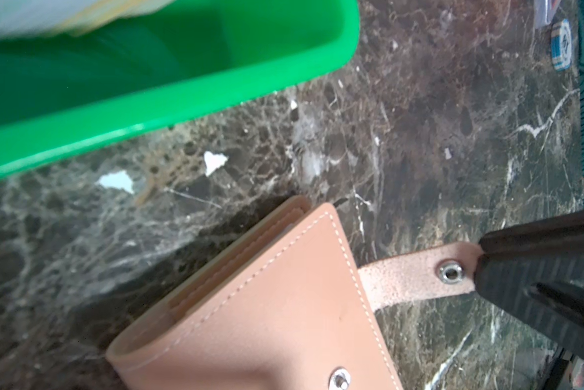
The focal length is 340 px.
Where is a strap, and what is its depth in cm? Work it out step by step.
Location: (408, 280)
Edge pixels: (418, 251), (427, 299)
Span in the image = √((427 − 418)² + (299 − 251)²) = 49 px
Actual span ≈ 1.9 cm
Distance = focal length × actual span / span in the image = 340 × 1.9 / 49 = 13.2 cm
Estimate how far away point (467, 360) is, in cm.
21.9
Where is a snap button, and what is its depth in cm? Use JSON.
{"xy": [339, 381], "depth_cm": 11.4}
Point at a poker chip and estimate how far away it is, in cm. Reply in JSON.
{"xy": [560, 44], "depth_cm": 29.8}
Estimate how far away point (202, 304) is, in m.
0.085
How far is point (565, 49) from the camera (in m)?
0.308
